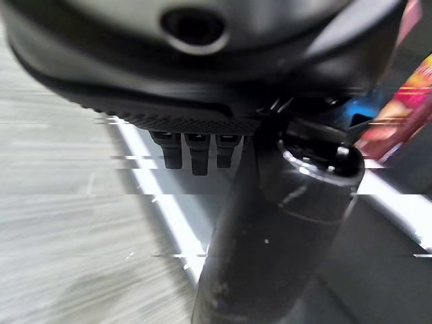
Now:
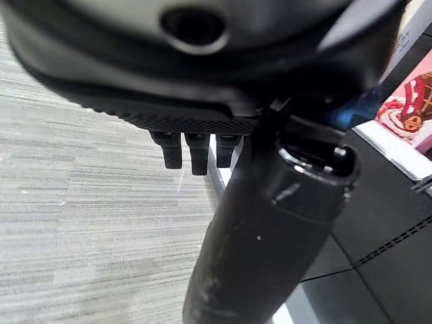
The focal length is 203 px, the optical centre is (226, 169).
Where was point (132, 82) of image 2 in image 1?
on the gripper
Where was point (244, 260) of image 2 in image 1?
on the gripper
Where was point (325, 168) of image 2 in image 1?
on the gripper
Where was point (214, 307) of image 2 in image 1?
on the gripper
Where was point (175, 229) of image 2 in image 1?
[106, 248]
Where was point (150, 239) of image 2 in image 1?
[72, 268]
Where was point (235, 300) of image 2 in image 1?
on the gripper
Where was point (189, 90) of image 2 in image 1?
on the gripper
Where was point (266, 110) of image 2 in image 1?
on the gripper
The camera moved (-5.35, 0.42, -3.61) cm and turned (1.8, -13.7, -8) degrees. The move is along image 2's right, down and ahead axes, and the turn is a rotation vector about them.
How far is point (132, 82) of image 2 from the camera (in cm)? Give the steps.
In image 1: it moves with the camera, so can't triangulate
Estimated depth ~ 5.1 cm
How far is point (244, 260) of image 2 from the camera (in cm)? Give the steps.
In image 1: it moves with the camera, so can't triangulate
Estimated depth ~ 7.2 cm
